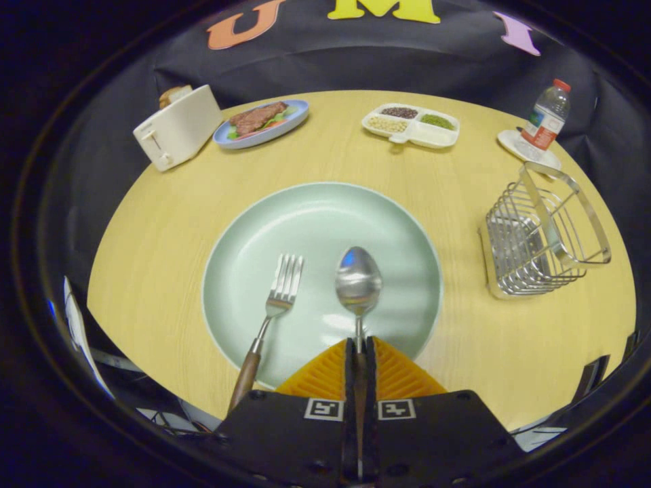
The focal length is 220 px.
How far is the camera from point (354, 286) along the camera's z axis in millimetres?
154

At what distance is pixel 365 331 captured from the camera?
148 mm

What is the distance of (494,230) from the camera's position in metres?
0.15

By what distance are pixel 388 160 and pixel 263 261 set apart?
20.5 cm

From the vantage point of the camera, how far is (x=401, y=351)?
0.13m

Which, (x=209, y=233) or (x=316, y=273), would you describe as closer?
(x=316, y=273)

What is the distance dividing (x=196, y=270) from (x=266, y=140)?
246 millimetres

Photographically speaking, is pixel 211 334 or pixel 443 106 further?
pixel 443 106

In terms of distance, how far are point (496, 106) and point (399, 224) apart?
750 millimetres

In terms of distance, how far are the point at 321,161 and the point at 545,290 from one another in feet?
0.99

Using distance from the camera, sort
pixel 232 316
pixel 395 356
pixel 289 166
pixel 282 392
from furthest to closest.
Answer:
pixel 289 166 > pixel 232 316 > pixel 395 356 > pixel 282 392

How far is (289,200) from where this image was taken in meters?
0.20

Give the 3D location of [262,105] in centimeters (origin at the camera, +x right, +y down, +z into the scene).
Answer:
(-16.3, -35.1, 37.7)

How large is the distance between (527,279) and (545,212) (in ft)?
0.19

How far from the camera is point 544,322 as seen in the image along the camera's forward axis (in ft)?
0.36

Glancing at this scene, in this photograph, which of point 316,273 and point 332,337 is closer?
point 332,337

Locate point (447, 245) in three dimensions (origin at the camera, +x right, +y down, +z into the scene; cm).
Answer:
(11.2, 0.1, 17.9)

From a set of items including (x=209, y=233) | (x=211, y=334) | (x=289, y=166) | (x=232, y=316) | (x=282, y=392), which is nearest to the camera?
(x=282, y=392)

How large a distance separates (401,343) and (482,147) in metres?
0.36

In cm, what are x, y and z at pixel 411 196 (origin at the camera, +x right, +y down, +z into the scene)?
(9.0, -5.9, 21.7)

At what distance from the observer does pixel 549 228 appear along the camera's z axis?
0.247 ft

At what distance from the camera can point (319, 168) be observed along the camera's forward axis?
0.26 m

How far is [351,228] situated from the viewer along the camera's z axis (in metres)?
0.20
